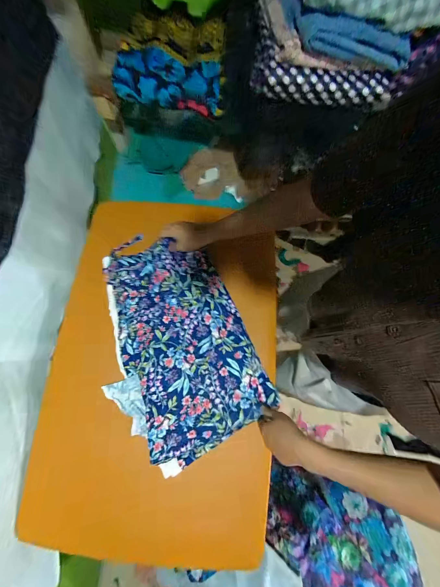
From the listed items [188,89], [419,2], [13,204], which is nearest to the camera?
[419,2]

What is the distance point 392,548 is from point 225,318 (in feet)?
2.310

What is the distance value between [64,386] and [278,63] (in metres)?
1.003

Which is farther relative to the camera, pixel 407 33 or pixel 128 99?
pixel 128 99

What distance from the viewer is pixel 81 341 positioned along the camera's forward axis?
0.850 metres

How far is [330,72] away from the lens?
0.422 m

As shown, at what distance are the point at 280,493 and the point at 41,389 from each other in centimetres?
69.9

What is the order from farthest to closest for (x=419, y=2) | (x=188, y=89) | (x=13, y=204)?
1. (x=188, y=89)
2. (x=13, y=204)
3. (x=419, y=2)

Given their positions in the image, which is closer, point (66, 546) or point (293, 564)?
point (66, 546)

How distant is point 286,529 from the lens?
23.85 inches

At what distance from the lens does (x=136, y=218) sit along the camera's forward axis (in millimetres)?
809

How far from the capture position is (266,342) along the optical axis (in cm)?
70.4

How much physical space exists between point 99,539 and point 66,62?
101.1 centimetres

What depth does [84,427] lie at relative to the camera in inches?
30.22

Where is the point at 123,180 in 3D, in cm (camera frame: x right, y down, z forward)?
(-32.0, -37.6, 79.9)

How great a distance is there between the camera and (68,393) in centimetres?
79.5

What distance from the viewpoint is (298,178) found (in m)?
0.590

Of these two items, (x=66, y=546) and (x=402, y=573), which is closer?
(x=66, y=546)

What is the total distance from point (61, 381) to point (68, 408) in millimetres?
91

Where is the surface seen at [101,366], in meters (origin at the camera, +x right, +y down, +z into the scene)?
(-0.430, 0.264, 0.876)

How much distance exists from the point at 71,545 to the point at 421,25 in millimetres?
1066

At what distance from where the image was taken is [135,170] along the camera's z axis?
2.575ft

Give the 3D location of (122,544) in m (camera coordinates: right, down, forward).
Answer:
(-0.192, 0.492, 0.473)
